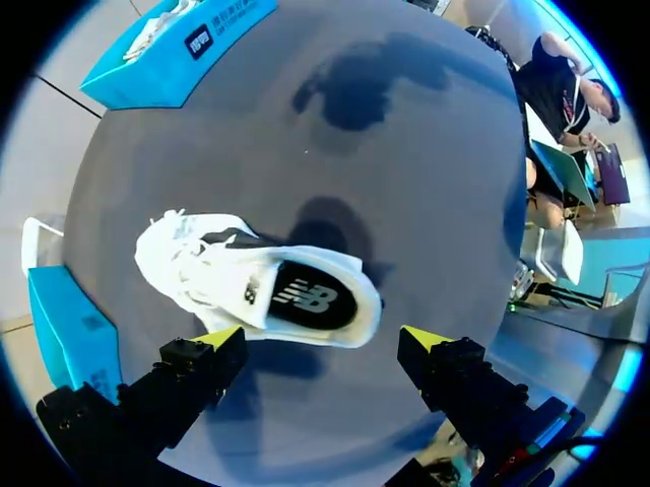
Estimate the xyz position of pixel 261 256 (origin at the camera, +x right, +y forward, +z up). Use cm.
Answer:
(-4.7, 15.8, -0.6)

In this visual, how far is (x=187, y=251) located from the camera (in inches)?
6.93

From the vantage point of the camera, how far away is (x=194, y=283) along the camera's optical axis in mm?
164

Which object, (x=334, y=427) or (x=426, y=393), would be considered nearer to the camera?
(x=426, y=393)

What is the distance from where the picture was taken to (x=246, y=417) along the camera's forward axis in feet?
0.806

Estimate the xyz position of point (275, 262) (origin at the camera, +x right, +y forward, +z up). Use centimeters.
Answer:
(-3.6, 16.0, -1.1)

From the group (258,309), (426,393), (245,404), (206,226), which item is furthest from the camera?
(245,404)

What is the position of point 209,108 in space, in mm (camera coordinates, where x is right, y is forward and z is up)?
(-175, 246, 217)

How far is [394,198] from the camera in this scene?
25.8 centimetres

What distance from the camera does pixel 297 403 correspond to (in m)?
0.250

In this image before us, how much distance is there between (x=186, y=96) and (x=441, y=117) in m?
0.425

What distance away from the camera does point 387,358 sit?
25.6 centimetres

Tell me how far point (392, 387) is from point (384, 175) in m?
0.299

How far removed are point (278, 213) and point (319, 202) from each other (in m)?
0.050

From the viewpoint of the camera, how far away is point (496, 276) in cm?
26.6

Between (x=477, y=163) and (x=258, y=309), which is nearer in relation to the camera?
(x=258, y=309)

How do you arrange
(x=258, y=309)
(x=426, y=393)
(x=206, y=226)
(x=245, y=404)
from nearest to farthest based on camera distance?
(x=426, y=393) → (x=258, y=309) → (x=206, y=226) → (x=245, y=404)

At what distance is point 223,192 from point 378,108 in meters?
0.246

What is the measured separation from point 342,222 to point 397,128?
0.163 m

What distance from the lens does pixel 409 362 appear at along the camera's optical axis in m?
0.086

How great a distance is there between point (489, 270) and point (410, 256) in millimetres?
153

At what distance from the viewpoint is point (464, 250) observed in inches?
10.33
